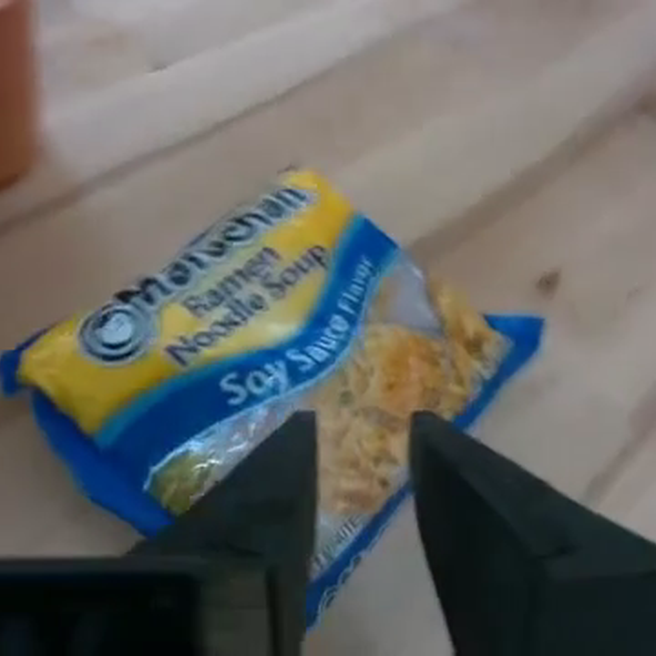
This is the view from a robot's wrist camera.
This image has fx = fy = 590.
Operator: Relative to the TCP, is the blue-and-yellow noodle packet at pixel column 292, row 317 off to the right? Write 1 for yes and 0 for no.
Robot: 0
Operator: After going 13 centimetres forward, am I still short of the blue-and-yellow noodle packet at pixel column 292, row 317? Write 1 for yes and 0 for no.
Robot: 0
